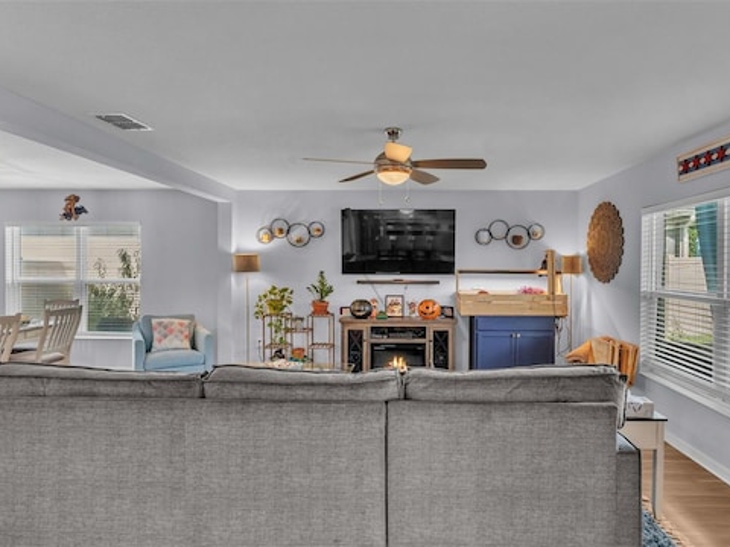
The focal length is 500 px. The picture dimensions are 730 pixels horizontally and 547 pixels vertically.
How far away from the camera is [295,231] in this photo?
632cm

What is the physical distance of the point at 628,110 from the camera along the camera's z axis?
2877mm

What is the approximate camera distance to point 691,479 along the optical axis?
10.4 feet

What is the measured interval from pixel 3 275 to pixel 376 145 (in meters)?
5.30

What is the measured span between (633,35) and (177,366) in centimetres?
498

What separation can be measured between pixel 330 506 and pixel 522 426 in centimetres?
82

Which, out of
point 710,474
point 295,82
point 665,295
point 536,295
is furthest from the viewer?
point 536,295

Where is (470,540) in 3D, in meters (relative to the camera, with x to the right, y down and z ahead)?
(0.42, 1.05, 1.95)

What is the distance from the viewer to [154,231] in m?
6.37

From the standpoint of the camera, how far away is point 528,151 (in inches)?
156

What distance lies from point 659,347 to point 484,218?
262 centimetres

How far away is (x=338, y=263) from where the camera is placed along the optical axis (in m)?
6.31

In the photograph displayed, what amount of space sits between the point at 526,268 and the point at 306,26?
15.7 ft

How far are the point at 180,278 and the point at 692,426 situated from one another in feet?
18.2

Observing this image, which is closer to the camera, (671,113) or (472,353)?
(671,113)

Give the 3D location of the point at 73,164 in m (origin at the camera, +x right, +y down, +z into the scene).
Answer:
(-2.69, -1.01, 4.88)

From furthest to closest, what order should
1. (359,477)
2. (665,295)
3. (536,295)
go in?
(536,295), (665,295), (359,477)

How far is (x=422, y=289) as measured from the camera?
624cm

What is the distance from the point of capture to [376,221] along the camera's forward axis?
6.11 m

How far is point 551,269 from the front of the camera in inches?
222

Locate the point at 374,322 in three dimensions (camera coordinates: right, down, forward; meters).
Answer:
(0.13, 0.58, 5.90)

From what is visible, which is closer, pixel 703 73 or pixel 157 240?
pixel 703 73

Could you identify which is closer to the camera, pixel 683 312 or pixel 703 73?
pixel 703 73
